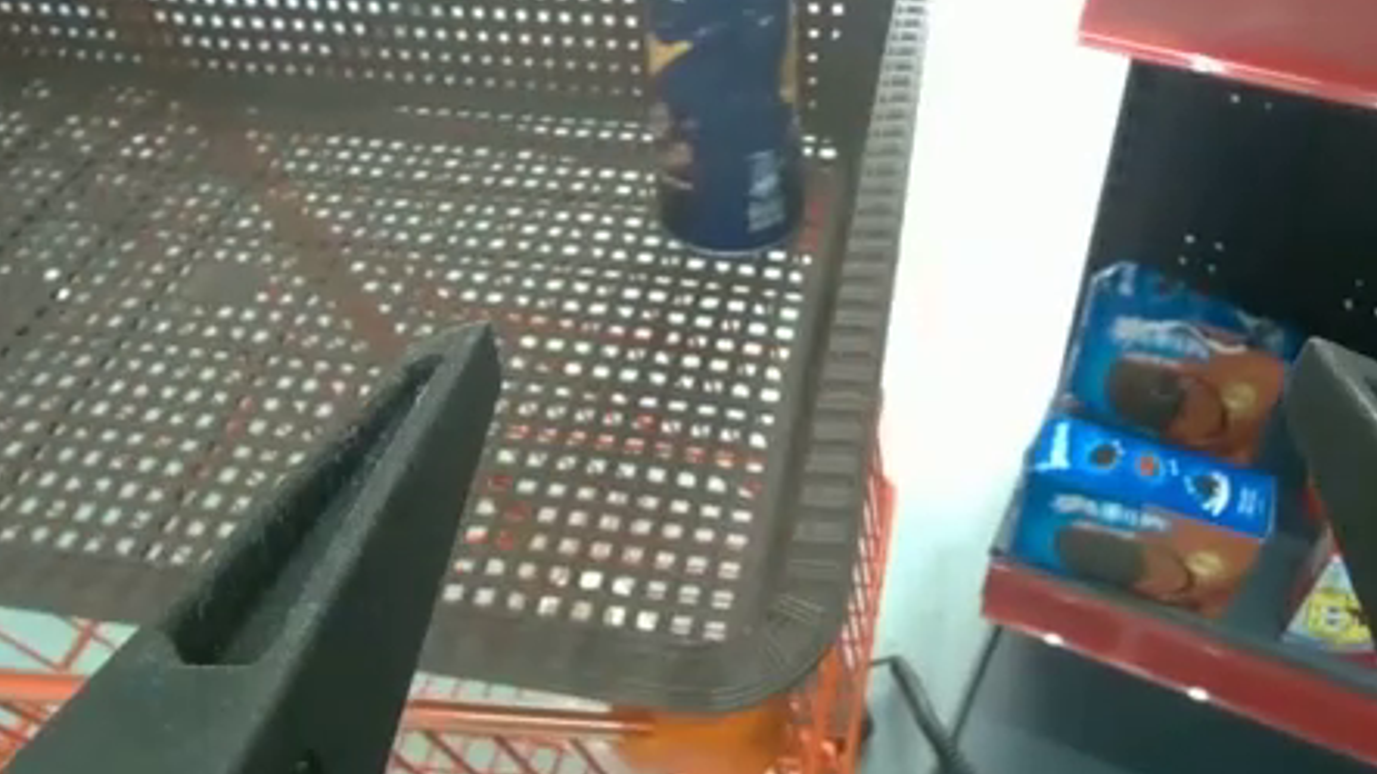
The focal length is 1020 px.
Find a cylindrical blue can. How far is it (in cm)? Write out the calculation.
Pixel: (710, 29)
Edges: (649, 54), (795, 50)
Size in the image = sqrt((795 - 649)^2 + (54 - 50)^2) = 146 px
Physical size ≈ 5.1 cm
Depth = focal length * physical size / size in the image = 1020 * 5.1 / 146 = 35.6 cm
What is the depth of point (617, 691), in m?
0.240
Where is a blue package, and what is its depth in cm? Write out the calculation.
Pixel: (1145, 520)
Edges: (1027, 483), (1256, 552)
Size in the image = sqrt((1256 - 1027)^2 + (552 - 483)^2) = 239 px
Physical size ≈ 13.1 cm
Depth = focal length * physical size / size in the image = 1020 * 13.1 / 239 = 55.9 cm
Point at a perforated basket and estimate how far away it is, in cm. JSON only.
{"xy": [234, 147], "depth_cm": 47.5}
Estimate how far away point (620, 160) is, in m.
0.465
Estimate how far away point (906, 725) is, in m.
1.085
